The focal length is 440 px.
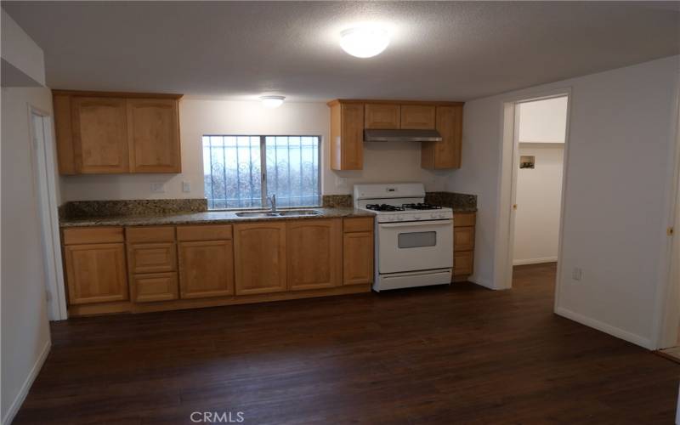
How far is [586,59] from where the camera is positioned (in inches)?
118

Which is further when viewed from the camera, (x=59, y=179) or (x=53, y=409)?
(x=59, y=179)

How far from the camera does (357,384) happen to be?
2.73 metres

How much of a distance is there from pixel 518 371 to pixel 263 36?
260cm

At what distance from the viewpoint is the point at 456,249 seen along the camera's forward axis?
4.96m

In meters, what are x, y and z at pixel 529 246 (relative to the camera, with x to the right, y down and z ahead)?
(2.52, 0.45, 5.88)

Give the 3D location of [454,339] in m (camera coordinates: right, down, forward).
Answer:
(0.89, 0.99, 3.42)

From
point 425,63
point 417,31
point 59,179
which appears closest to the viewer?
point 417,31

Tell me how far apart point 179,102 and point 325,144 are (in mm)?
1625

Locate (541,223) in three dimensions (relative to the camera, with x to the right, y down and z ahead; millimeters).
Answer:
(2687, 153, 5887)

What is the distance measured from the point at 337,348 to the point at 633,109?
281 centimetres

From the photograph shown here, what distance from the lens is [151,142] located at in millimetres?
4281

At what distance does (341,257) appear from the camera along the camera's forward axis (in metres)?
4.57

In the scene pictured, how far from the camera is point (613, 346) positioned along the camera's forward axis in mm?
3273

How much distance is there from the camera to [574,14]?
2055mm

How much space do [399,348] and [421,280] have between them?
5.17ft

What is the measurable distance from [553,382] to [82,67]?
377cm

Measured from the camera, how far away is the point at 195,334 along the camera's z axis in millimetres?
3562

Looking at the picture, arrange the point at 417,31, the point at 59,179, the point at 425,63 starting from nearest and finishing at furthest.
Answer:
the point at 417,31
the point at 425,63
the point at 59,179

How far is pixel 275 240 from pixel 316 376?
178 centimetres

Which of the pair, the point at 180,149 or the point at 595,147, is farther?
the point at 180,149

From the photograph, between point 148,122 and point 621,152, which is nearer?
point 621,152

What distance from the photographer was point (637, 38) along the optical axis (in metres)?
2.52
